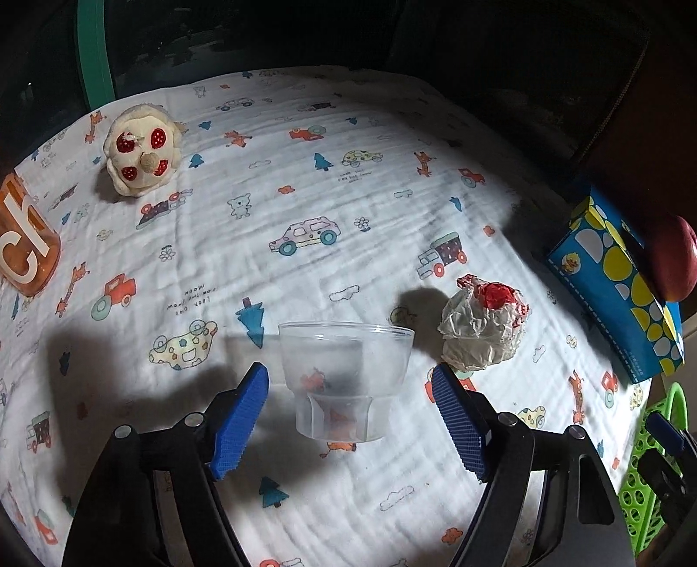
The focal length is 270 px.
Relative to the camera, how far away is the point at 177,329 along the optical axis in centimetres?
14.2

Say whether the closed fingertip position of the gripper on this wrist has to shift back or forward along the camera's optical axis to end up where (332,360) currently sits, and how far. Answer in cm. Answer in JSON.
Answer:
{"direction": "back", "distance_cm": 3.0}

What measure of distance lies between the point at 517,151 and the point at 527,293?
1.128 ft

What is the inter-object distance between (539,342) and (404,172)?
0.677ft

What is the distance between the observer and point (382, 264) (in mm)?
190

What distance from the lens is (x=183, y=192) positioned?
0.195 m

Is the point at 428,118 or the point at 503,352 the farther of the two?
the point at 428,118

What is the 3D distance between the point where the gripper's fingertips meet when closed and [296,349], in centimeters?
3.4

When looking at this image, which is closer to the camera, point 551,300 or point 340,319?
point 340,319

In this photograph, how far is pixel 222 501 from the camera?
0.102 m

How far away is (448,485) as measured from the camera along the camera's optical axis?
124 mm

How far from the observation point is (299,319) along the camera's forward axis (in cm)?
16.1

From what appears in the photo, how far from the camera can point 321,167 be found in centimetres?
23.5

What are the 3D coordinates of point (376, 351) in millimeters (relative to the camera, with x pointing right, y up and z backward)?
(11, -21, -103)

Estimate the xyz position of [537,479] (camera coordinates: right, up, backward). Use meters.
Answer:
(0.139, -0.134, -0.125)

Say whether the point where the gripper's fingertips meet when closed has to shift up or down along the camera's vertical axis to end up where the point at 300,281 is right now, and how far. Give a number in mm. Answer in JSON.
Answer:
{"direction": "up", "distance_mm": 45}

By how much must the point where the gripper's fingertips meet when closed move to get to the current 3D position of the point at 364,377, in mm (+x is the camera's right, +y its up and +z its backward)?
(7, 3, 30)

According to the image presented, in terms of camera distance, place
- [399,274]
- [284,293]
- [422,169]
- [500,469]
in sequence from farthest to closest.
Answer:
[422,169] > [399,274] > [284,293] > [500,469]

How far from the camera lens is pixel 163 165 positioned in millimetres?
177

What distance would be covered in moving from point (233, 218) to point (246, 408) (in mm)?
151

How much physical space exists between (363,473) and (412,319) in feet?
0.332

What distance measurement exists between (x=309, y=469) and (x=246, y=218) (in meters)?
0.178

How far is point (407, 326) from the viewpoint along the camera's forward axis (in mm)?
171

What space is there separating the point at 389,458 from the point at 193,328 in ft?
0.456

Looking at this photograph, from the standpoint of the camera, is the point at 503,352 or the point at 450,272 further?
the point at 450,272

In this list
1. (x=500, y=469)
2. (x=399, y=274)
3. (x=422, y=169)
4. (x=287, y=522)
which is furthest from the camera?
(x=422, y=169)

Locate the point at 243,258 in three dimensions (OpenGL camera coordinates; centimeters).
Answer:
(-7.2, 2.7, -17.5)
